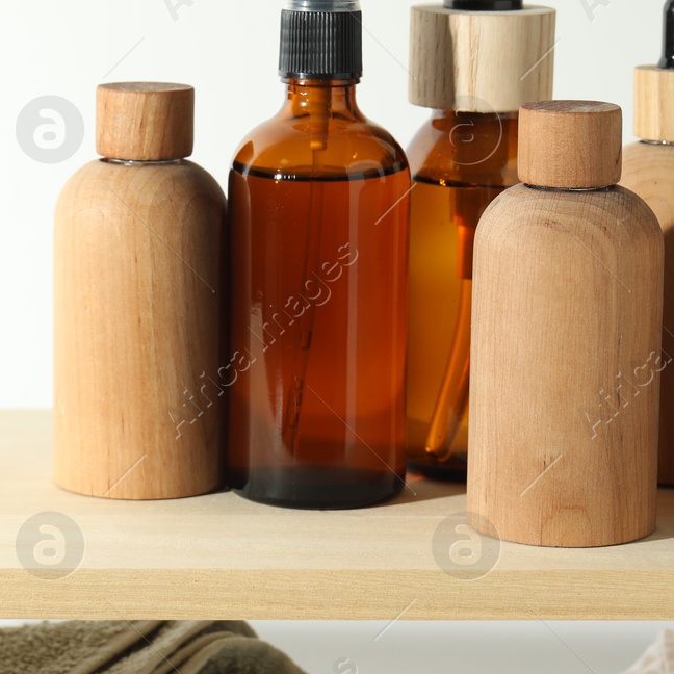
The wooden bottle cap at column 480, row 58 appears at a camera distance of 734 mm.
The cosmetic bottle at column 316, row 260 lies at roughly 719 mm from the camera.
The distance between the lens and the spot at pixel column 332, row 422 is 733 mm.
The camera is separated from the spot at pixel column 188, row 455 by 745 mm.
